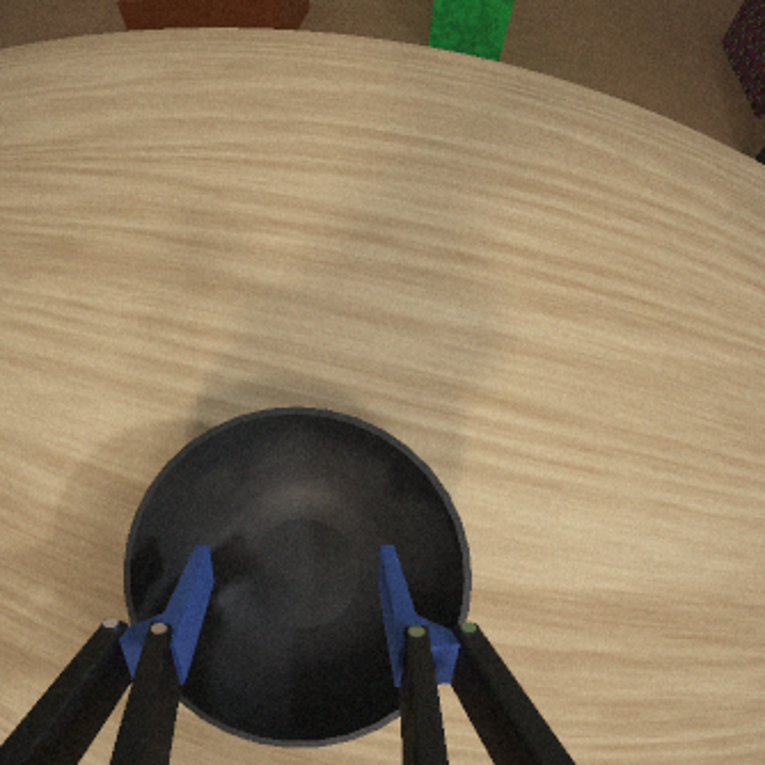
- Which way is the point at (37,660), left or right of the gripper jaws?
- It's left for the point at (37,660).
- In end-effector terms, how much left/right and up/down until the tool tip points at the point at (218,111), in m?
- 0.065 meters left and 0.219 meters up.
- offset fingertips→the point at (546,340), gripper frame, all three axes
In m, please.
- Shift 0.137 meters right, 0.066 meters up and 0.107 meters forward.
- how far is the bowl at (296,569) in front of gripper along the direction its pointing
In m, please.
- Approximately 0.043 meters.
